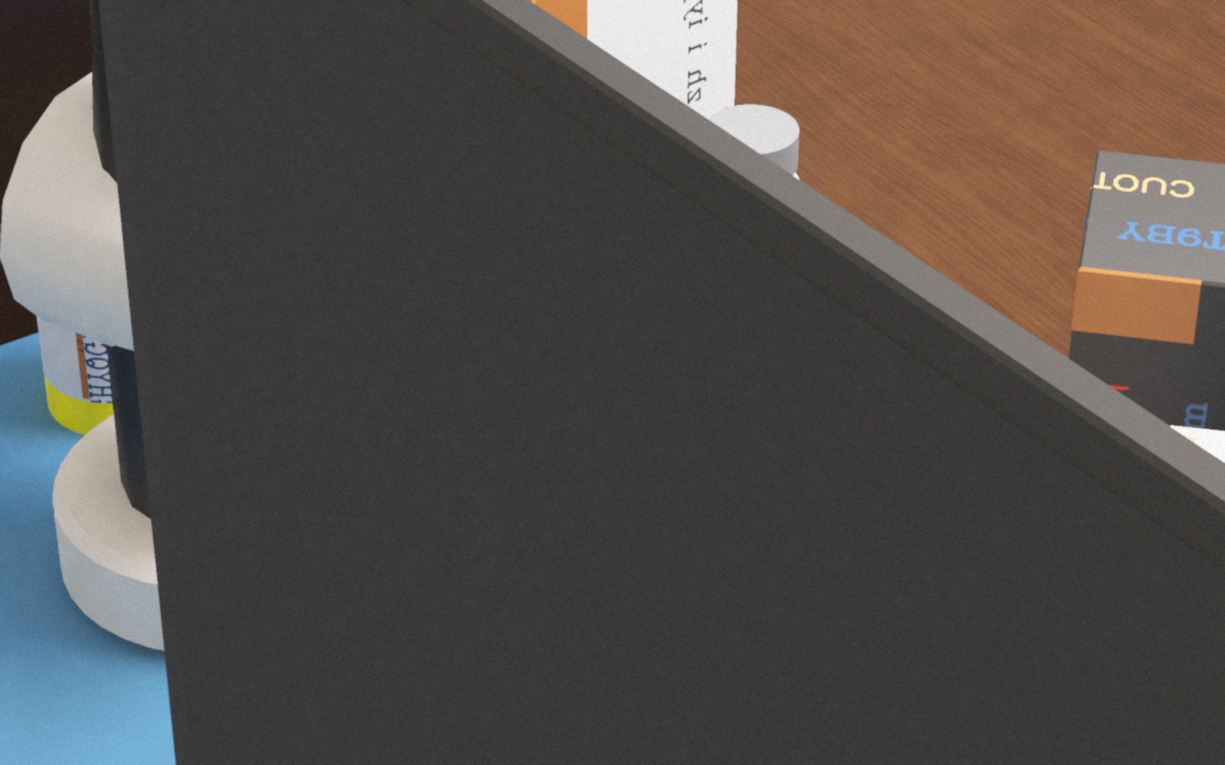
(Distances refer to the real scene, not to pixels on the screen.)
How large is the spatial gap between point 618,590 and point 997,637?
102mm

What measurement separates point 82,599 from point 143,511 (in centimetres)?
3.5

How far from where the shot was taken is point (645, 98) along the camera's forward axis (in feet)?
1.652

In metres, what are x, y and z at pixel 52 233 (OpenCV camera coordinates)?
(-0.168, -0.045, 0.991)

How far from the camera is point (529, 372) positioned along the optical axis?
0.557 m

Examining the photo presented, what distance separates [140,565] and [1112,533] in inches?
24.77

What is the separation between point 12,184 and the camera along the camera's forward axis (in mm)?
997

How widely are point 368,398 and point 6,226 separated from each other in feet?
1.369

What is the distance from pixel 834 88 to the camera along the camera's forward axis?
9.805ft

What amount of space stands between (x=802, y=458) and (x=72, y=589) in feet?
1.978

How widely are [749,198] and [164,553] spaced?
27.2cm

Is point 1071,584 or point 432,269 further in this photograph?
point 432,269

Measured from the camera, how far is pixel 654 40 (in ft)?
3.633

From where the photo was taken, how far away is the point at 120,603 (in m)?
1.041

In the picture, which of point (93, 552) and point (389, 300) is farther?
point (93, 552)

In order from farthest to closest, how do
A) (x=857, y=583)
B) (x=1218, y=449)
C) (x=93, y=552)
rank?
(x=93, y=552) > (x=1218, y=449) > (x=857, y=583)

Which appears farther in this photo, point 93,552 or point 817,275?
point 93,552

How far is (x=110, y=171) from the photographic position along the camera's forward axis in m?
0.982

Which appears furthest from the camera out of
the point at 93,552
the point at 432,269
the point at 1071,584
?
the point at 93,552

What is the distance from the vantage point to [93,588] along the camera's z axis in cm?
104.7

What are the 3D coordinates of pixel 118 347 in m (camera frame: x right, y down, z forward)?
(-0.152, -0.011, 1.017)

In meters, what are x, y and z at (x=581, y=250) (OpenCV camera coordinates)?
(-0.005, -0.021, 0.528)

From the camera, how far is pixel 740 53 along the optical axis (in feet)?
9.972
